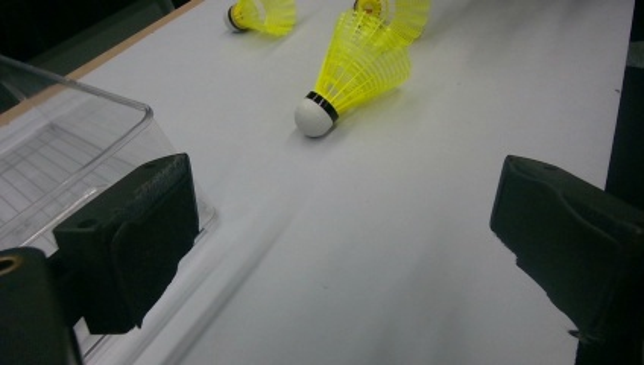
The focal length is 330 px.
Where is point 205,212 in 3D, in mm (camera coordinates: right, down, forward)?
(-70, 18, 199)

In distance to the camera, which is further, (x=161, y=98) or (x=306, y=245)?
(x=161, y=98)

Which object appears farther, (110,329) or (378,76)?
(378,76)

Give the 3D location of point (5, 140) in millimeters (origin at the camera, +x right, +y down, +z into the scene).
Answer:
(-309, -41, 320)

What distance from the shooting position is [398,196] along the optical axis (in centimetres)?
18.5

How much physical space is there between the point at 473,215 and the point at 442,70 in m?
0.137

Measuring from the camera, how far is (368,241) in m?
0.170

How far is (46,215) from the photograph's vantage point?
119 millimetres

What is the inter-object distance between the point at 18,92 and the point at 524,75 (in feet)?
1.366

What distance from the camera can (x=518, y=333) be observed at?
12.9 centimetres

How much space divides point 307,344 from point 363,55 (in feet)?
0.573

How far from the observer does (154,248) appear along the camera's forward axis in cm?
7.2

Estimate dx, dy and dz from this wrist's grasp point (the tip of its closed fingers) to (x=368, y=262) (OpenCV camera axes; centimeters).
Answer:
(1.8, 4.4, 5.5)

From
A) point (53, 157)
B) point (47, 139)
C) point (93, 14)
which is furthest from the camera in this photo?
point (93, 14)

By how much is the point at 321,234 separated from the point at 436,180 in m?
0.073

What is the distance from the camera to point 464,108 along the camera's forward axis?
0.730ft

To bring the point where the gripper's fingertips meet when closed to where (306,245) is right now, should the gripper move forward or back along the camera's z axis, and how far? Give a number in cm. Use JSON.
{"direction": "forward", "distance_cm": 6.8}

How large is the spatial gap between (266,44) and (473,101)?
8.82 inches

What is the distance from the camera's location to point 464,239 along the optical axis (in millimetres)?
160

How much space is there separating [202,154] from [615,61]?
0.974ft

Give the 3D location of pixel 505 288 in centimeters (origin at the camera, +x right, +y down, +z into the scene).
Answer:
(7.9, 4.6, 14.2)

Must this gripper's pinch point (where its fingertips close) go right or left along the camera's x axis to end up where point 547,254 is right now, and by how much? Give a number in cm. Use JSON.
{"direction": "right", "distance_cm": 4.7}

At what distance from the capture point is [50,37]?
1405 mm

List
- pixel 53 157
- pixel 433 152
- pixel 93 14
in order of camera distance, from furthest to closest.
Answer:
pixel 93 14 > pixel 53 157 > pixel 433 152

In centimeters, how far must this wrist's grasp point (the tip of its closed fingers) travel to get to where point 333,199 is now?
8.7

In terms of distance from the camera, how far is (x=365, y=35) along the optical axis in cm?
21.4

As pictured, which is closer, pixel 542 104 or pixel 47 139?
pixel 542 104
